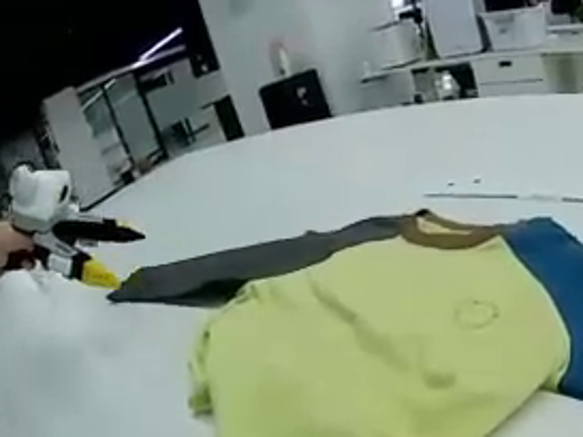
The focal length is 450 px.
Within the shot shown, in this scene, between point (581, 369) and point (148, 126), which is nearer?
point (581, 369)

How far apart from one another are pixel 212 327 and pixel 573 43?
8.157 ft

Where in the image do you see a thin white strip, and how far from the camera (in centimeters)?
[552,197], 43.7 centimeters

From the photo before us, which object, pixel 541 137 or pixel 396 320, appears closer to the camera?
pixel 396 320

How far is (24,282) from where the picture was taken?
108.8 cm

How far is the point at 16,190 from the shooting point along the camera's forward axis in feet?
1.606

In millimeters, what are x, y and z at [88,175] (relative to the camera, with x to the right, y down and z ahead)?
(-2838, -690, 5822)

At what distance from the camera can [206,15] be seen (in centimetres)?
316.9

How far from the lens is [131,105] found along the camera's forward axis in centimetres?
608.3

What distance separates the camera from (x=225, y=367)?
0.329 meters

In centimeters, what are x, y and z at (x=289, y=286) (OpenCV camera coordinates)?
(-0.2, 6.7, 44.0)

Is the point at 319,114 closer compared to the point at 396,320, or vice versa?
the point at 396,320

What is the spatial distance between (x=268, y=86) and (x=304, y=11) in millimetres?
531

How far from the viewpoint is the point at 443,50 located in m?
2.332

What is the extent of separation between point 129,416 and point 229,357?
0.115 metres

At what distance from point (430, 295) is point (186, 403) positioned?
21.9cm

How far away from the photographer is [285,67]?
107.40 inches

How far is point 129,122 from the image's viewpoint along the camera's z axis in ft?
19.975
